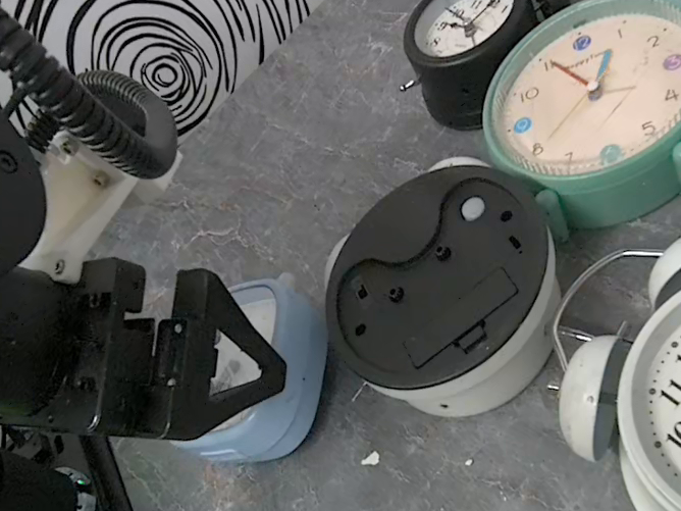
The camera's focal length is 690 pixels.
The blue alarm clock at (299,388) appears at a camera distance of 14.2in.
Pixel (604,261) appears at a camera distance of 13.2in.
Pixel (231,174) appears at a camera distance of 22.2in.
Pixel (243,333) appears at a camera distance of 12.5in.
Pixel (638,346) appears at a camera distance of 9.8in.
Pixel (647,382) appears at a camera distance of 9.8in.
